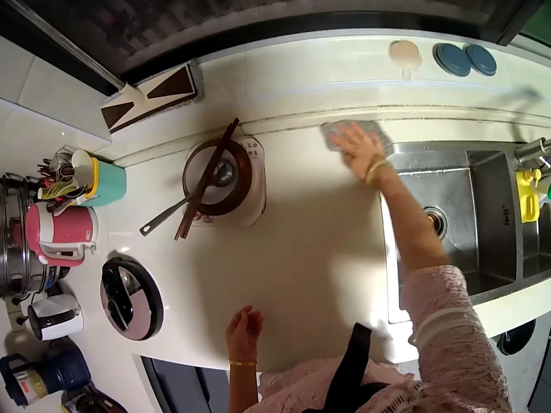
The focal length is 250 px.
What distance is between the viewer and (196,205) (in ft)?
1.519

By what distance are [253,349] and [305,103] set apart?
51.6 centimetres

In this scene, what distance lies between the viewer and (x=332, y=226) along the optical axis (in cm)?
50.8

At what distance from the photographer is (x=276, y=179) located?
0.552 m

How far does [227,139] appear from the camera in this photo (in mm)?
474

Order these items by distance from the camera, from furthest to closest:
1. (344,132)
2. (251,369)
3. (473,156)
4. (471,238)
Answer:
1. (471,238)
2. (473,156)
3. (344,132)
4. (251,369)

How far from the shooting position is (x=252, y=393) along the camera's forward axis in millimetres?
375

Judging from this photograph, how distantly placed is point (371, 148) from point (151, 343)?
32.02 inches

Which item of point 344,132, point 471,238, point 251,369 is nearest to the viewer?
point 251,369

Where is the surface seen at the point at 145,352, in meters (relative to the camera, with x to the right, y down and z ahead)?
(-0.428, 0.453, 0.620)

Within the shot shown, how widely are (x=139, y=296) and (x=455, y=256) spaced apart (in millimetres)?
942

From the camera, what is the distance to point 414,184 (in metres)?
0.698

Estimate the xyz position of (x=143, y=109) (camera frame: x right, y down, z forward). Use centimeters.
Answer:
(-29.3, -21.3, 46.8)

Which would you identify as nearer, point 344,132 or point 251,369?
point 251,369

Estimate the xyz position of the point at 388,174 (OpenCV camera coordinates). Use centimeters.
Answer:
(20.0, -5.9, 41.5)

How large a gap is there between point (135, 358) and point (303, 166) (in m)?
0.815

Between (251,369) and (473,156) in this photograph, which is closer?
(251,369)

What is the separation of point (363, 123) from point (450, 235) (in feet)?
1.591

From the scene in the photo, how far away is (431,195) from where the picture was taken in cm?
68.8

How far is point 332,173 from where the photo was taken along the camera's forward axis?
530 millimetres

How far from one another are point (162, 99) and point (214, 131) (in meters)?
0.170

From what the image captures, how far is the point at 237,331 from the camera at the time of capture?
1.464 feet
